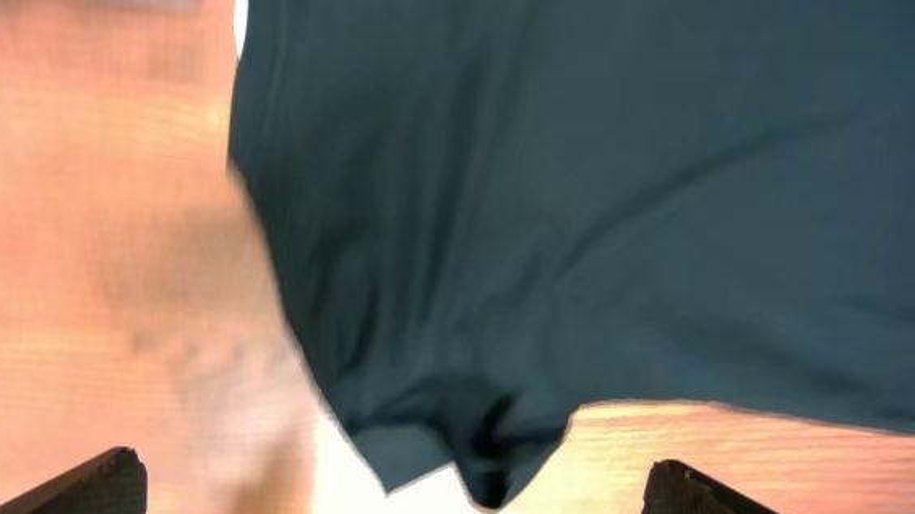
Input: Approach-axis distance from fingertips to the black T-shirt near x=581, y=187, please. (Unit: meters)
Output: 0.275 metres.
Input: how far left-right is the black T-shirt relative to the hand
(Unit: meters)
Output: Right 0.122 metres.
